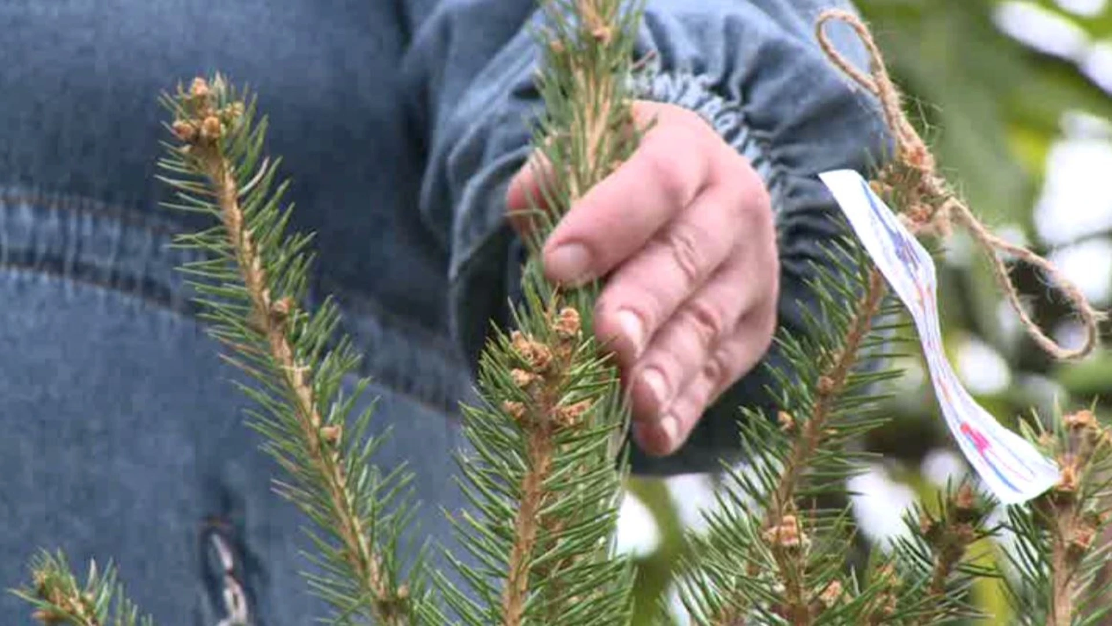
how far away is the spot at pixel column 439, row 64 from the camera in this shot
130.8 cm.
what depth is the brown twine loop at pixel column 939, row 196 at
89.5 cm.
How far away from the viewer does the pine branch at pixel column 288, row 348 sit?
87.8 cm.
